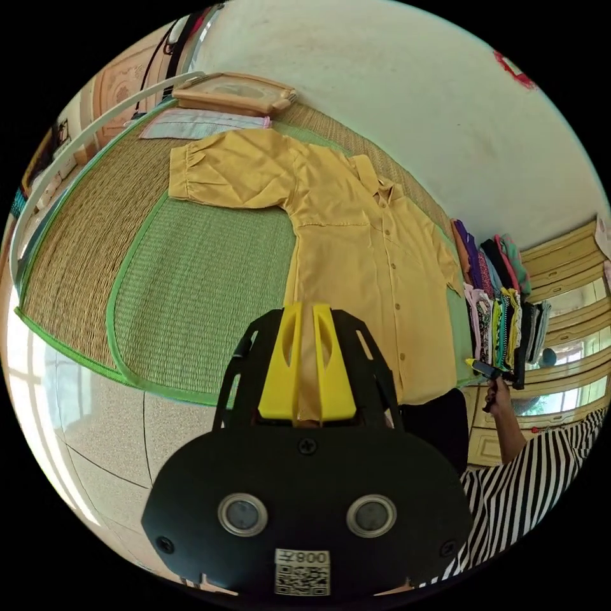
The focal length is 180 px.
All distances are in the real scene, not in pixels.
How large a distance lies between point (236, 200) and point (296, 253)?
0.160m

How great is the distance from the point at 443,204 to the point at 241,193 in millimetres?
1346

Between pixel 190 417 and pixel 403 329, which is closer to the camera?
pixel 403 329

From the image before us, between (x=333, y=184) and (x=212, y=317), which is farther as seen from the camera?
(x=333, y=184)

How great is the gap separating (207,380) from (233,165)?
1.380 feet

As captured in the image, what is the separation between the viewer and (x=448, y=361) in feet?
1.750

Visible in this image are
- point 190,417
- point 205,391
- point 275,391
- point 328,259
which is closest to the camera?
point 275,391

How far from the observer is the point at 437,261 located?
631mm

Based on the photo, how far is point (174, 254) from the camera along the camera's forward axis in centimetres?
24.0

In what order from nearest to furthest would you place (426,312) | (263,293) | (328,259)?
(263,293) → (328,259) → (426,312)

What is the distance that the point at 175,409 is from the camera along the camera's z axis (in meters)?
0.638

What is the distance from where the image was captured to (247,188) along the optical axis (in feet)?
0.966

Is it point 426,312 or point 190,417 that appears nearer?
point 426,312

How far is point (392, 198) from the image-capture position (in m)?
0.534

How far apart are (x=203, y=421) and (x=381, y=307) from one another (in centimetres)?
93.4

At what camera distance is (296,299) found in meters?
0.307

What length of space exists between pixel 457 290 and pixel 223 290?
3.243 ft

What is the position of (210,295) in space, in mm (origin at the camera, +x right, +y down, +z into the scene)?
(-157, -23, 259)

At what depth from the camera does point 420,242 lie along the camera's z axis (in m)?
0.586

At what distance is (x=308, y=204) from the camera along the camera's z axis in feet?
1.162

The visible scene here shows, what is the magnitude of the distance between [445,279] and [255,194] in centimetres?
77.7

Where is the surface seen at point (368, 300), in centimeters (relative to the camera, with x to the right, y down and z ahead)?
(13.7, -2.2, 40.1)

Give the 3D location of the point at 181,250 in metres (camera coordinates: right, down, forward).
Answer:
(-0.216, -0.101, 0.246)
